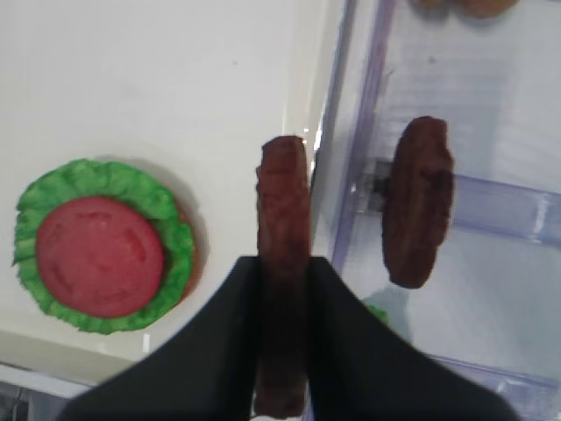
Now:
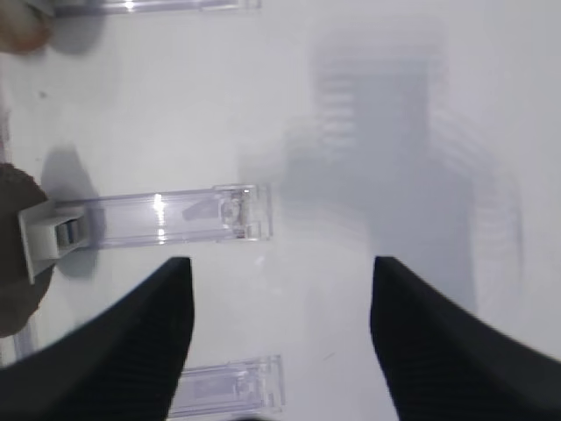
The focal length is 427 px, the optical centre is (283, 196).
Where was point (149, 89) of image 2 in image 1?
[537, 80]
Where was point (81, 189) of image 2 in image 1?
hidden
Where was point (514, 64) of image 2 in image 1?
out of view
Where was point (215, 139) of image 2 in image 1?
out of view
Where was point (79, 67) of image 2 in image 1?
[476, 42]
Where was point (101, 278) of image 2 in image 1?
hidden
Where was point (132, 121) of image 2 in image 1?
[507, 107]
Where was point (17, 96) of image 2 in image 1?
[404, 56]
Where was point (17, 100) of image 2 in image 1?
[403, 59]
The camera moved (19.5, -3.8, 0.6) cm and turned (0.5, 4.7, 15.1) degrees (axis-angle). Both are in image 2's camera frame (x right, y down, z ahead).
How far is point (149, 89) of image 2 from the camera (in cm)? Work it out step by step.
Same point in image 1: (537, 80)
Lens distortion: small
Corrected for the turn = (537, 80) rotated by (-0.5, -4.7, -15.1) degrees = (455, 34)
Parallax in x = 455 − 149 = 306 px
Pixels from centre = 455 − 283 = 172 px
Depth = (focal length × move right − pixels from centre × move ahead) ÷ parallax = (427 × 19.5 − 172 × 0.6) ÷ 306 = (8326.5 − 103.2) ÷ 306 = 8223.3 ÷ 306 = 26.9 cm
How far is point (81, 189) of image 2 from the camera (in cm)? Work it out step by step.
Same point in image 1: hidden, so can't triangulate
Estimated depth ≈ 27.9 cm
